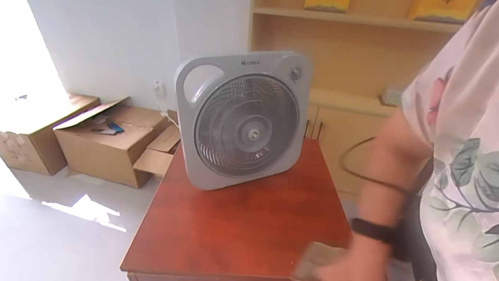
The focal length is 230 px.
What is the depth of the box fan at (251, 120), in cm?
56.9
